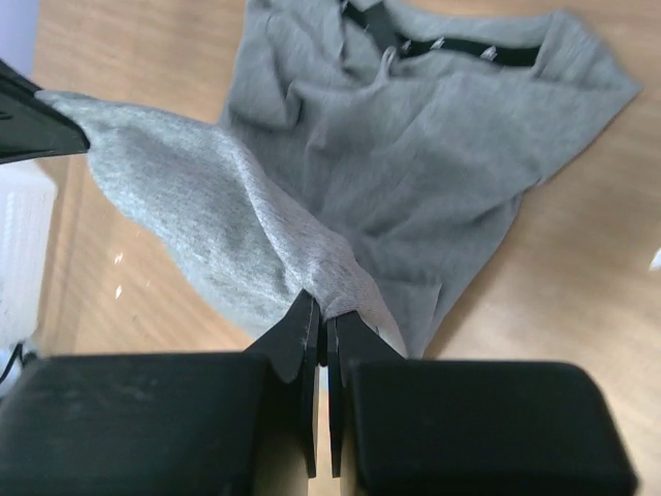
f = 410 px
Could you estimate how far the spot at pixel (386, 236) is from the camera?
27.0cm.
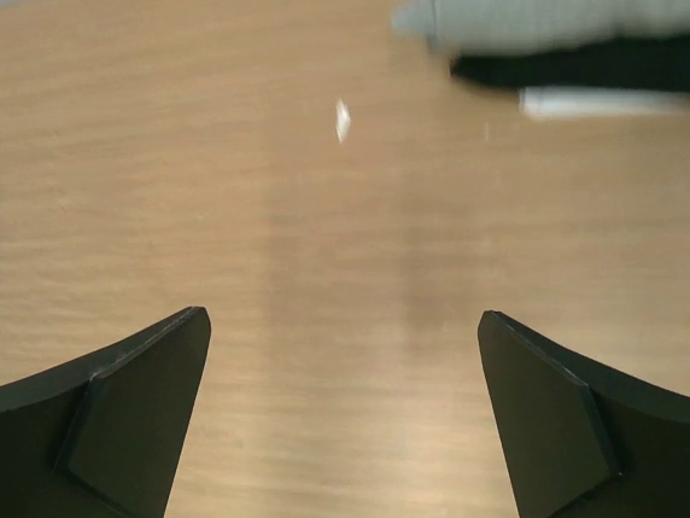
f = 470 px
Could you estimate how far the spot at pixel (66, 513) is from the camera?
7.8cm.
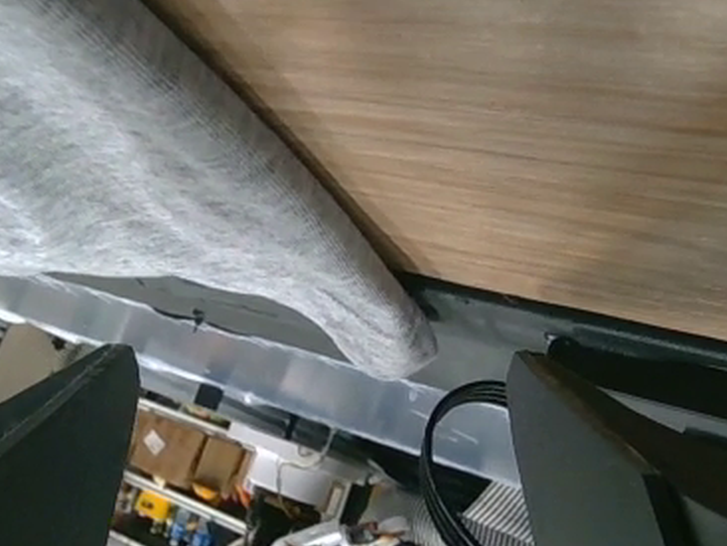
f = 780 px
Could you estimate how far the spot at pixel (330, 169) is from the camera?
12.9cm.
